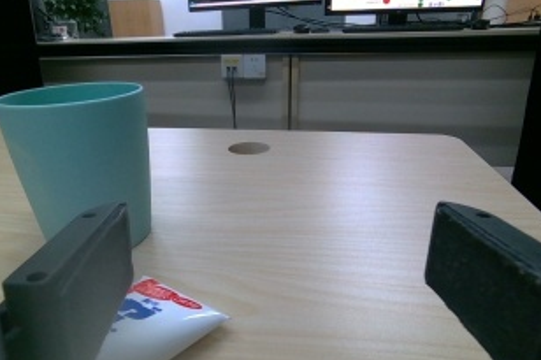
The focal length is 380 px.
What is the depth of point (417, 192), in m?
0.328
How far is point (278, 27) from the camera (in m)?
1.742
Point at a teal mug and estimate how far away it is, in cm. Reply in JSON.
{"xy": [74, 125], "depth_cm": 20.3}
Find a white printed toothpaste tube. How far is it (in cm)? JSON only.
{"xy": [162, 320], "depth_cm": 16.6}
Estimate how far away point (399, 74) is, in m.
1.350
